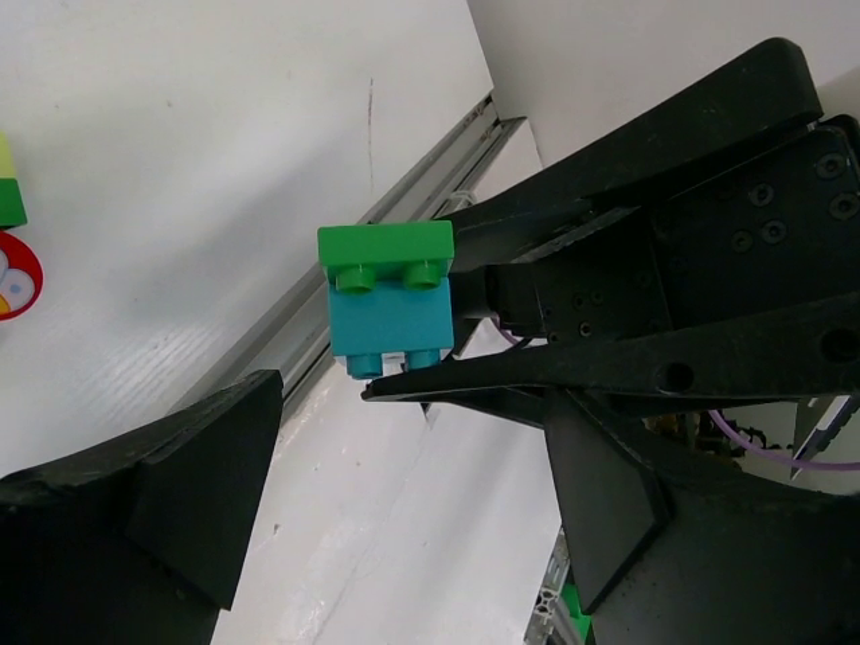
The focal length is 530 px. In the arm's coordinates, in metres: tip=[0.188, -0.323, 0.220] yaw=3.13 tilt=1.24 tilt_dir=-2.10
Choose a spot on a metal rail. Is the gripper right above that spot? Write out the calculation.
Metal rail: at (390, 202)
Going straight down, the gripper lands at: (408, 386)
Offset right in the picture ≈ 0.245 m, after correcting for the viewing angle (in raw pixels, the point is left of the landing spot)
Offset up in the picture ≈ 0.157 m
Picture right, in the arm's axes = (cos(yaw), sin(yaw)) = (cos(3.13), sin(3.13)) = (-1.000, 0.012)
Picture up, in the arm's axes = (-sin(yaw), cos(yaw)) = (-0.012, -1.000)
Move = offset right × picture right + offset up × picture up = 0.245 × (-1.000, 0.012) + 0.157 × (-0.012, -1.000) = (-0.247, -0.154) m
Target = tip + move = (0.188, -0.323) + (-0.247, -0.154) = (-0.059, -0.477) m
Length of the move = √((-0.247)² + (-0.154)²) = 0.291 m
Lined up (within 0.02 m)? 0.291 ≥ 0.02, so no
